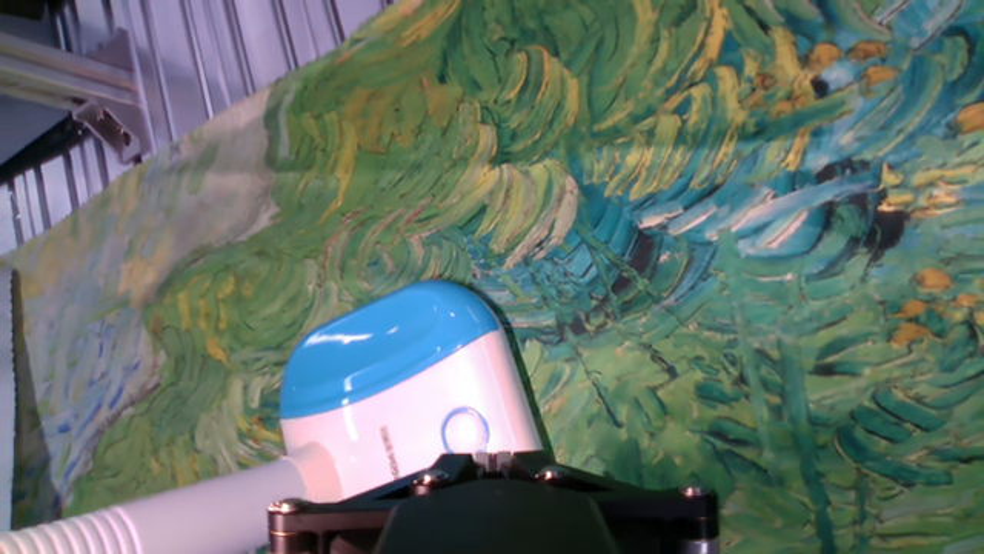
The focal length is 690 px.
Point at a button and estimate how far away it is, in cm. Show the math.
Location: (466, 425)
Endpoints: (442, 430), (488, 430)
Size in pixels = 488 - 442 = 46 px
Physical size ≈ 2.5 cm
Depth = focal length * physical size / size in pixels = 690 * 2.5 / 46 = 37.5 cm
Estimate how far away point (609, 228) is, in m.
0.353
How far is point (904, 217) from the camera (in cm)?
29.4
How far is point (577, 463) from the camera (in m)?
0.359
